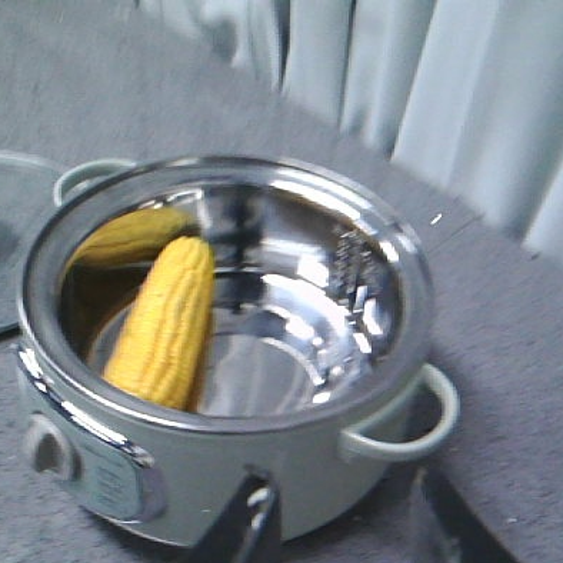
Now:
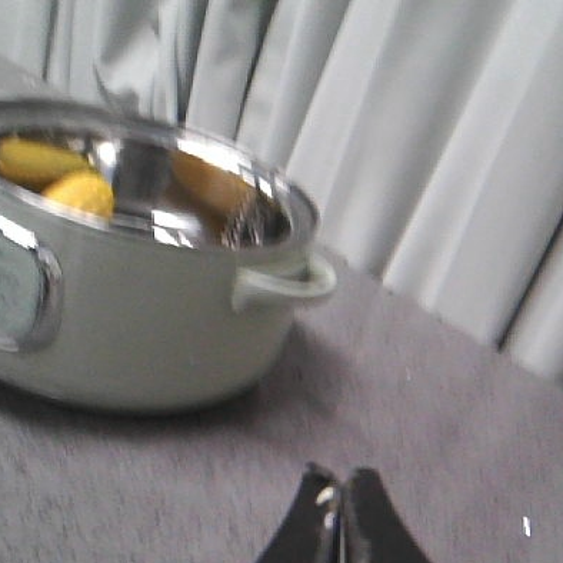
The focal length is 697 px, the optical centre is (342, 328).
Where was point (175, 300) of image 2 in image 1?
[278, 472]
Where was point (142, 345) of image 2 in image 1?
hidden
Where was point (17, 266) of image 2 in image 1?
[113, 462]
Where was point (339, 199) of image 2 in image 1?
[472, 139]
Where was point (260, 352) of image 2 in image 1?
[381, 462]
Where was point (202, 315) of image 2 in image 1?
[310, 474]
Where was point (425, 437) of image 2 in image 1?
out of view
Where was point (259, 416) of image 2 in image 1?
[388, 500]
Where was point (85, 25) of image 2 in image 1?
out of view
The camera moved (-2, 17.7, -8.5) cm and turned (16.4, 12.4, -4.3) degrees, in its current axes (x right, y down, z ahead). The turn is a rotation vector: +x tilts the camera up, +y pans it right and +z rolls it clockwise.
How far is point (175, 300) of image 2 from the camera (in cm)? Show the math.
Match in image 1: (278, 472)
Lens distortion: small
Corrected for the turn = (278, 472) rotated by (-16.4, -12.4, 4.3) degrees = (82, 701)
Disparity in y = 701 - 300 = 401 px
Pixels from centre = 701 - 328 = 373 px
Depth = (focal length × move down - pixels from centre × move ahead) / disparity = (697 × 17.7 - 373 × (-8.5)) / 401 = (12336.9 - (-3170.5)) / 401 = 15507.4 / 401 = 38.7 cm
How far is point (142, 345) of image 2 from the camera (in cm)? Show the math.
Match in image 1: hidden, so can't triangulate
Depth ≈ 39.6 cm
